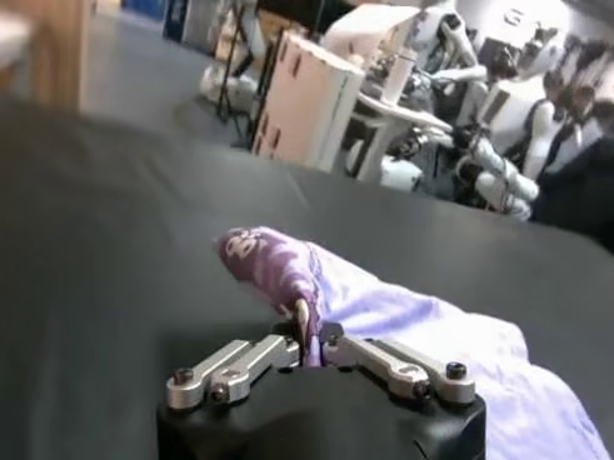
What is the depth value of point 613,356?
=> 40.7 centimetres.
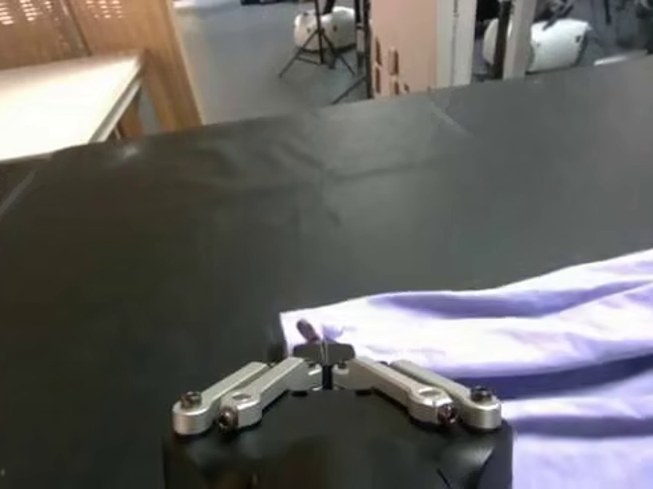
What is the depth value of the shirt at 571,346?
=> 25.7 centimetres.
